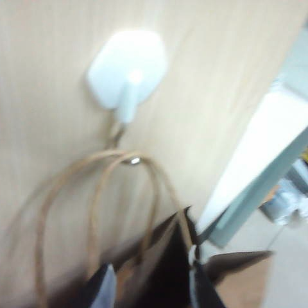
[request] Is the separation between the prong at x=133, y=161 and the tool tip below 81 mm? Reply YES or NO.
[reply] YES
